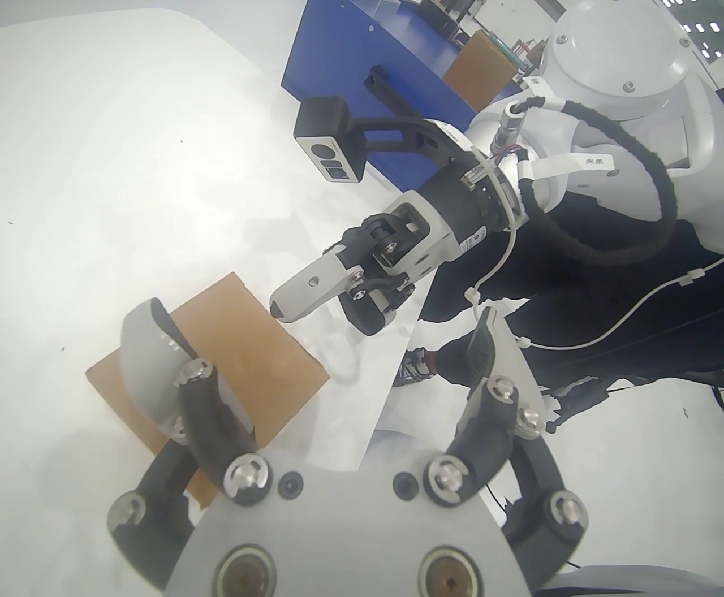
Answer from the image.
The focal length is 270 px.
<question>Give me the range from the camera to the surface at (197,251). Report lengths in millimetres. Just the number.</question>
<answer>245</answer>
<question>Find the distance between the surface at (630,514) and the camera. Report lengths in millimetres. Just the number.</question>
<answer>1445</answer>
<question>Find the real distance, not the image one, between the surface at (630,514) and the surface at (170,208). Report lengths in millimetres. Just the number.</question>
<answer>2638</answer>
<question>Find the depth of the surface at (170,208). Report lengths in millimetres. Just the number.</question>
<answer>249</answer>
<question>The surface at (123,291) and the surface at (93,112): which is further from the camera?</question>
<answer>surface at (93,112)</answer>
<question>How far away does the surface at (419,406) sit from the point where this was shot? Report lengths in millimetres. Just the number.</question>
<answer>1092</answer>
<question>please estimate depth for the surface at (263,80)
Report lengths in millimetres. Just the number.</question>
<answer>413</answer>
